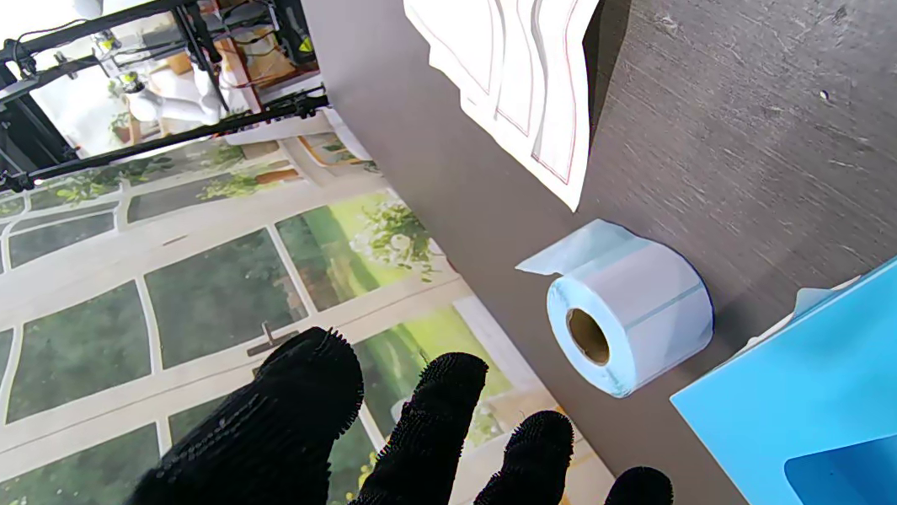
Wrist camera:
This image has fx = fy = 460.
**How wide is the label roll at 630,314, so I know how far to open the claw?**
about 3.9 inches

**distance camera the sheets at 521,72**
about 13.0 inches

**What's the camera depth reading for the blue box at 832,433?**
about 6.7 inches

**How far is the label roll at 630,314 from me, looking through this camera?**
about 10.4 inches

